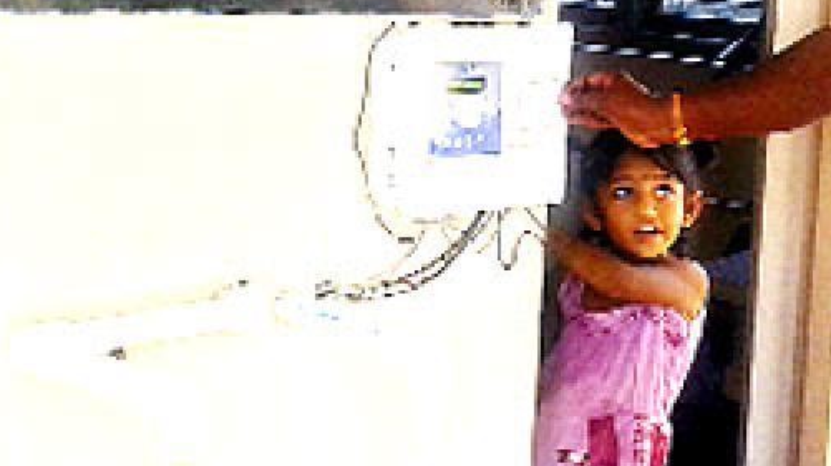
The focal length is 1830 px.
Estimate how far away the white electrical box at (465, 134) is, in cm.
196.2
